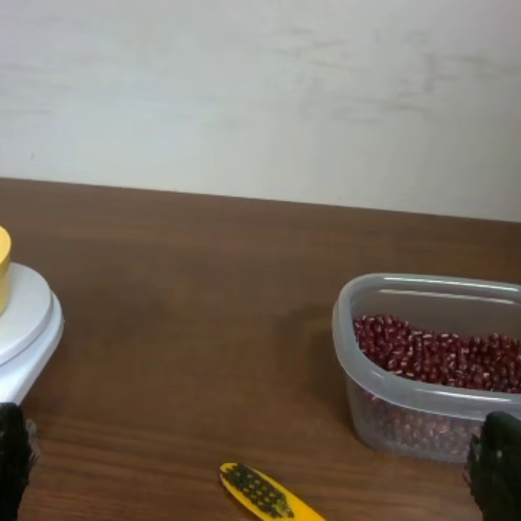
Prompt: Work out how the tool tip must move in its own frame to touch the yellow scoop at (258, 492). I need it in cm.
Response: 0.0 to the right; 14.9 down; 10.6 forward

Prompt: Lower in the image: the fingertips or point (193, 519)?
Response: point (193, 519)

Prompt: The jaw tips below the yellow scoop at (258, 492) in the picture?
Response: no

